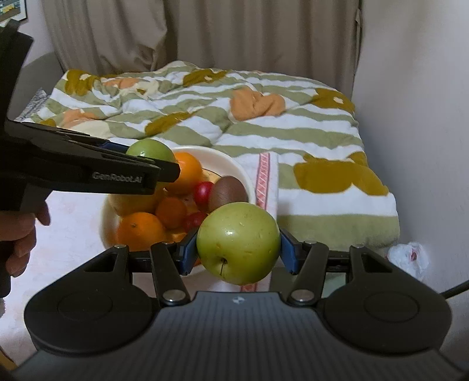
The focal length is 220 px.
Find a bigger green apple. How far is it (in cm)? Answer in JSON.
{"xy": [238, 238], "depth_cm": 11.0}
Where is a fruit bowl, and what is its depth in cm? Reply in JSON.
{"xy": [215, 161], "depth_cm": 31.3}
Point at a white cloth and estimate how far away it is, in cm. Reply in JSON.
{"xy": [70, 241], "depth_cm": 24.3}
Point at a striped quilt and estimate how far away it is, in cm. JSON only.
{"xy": [333, 200], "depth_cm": 41.1}
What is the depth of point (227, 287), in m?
0.192
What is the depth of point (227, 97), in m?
0.796
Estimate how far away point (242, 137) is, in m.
0.720
